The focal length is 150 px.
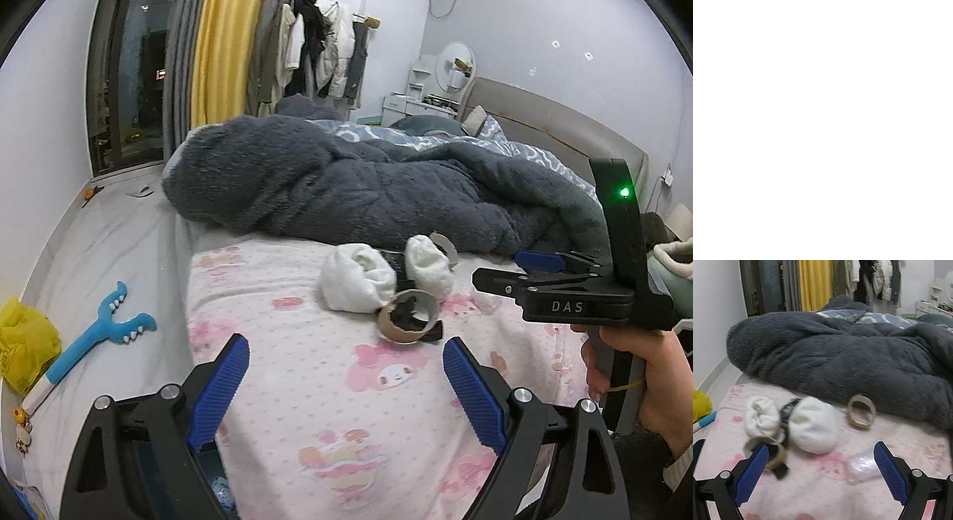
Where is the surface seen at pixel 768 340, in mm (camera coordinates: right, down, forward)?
(-110, -103, 273)

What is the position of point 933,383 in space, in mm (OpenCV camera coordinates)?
(197, -17, 207)

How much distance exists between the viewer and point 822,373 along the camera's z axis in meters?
0.264

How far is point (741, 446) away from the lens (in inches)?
7.40

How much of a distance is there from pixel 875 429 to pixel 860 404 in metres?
0.053

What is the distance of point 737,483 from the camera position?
0.058 m

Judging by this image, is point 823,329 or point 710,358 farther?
point 710,358

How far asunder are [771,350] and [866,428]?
0.238m

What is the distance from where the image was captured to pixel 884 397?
0.223 metres

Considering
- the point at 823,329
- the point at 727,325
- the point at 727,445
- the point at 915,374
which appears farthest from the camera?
the point at 727,325

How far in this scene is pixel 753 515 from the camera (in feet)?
0.352

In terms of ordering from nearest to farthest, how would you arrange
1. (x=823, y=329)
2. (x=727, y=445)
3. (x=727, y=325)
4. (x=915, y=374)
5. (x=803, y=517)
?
(x=803, y=517) < (x=727, y=445) < (x=915, y=374) < (x=823, y=329) < (x=727, y=325)

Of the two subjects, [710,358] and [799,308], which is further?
[799,308]

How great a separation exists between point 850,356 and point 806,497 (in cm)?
23.0

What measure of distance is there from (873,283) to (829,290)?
0.600 meters

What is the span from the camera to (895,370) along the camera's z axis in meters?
0.226

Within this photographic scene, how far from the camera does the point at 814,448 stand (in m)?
0.166

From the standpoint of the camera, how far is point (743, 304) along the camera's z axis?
1.739m

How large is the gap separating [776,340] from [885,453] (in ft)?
0.901

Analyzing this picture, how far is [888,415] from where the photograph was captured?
0.801 ft

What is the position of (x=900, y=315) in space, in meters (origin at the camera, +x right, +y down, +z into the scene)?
(1.204, -1.208, 1.849)

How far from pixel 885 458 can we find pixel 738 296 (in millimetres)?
2406
